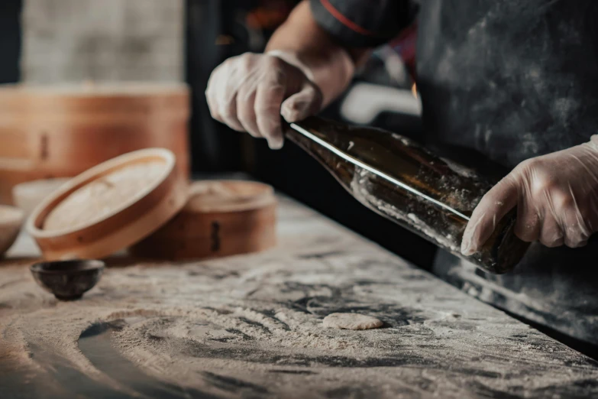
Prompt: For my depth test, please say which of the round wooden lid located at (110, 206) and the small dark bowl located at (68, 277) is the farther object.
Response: the round wooden lid

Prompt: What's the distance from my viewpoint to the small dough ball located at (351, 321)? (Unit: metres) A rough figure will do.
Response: ~0.89 m

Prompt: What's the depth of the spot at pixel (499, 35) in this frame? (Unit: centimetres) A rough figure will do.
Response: ~99 cm

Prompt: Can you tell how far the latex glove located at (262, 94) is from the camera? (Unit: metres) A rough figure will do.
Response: ~1.01 m

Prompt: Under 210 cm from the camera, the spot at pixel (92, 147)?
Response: yep

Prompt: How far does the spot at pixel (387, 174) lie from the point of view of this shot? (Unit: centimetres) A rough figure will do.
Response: ~94 cm

